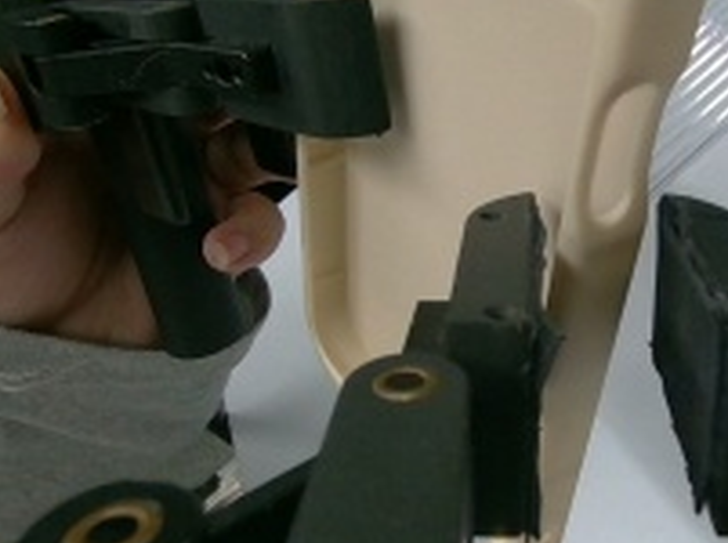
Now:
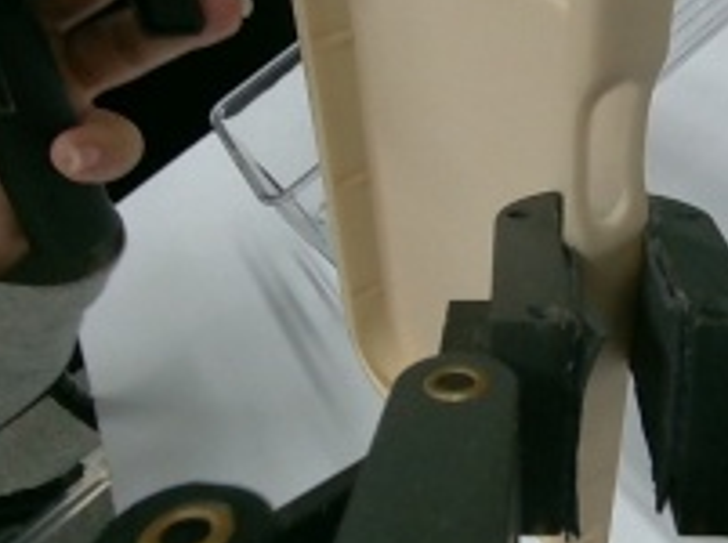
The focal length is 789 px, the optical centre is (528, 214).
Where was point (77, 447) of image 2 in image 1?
[212, 461]
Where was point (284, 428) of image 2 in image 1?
hidden
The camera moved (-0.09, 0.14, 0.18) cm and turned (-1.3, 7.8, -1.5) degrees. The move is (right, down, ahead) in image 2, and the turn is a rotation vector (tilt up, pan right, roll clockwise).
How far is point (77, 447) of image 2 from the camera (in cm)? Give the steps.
Match in image 1: (212, 461)
Lens distortion: small
Without the rotation = (212, 461) rotated by (1.3, -7.8, 1.5) degrees = (75, 447)
Disparity in x = 75 - 77 = -2 px, too small to triangulate
Depth by eye: about 133.5 cm
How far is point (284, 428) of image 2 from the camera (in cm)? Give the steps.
Match in image 1: hidden, so can't triangulate
Depth by eye: about 30.4 cm
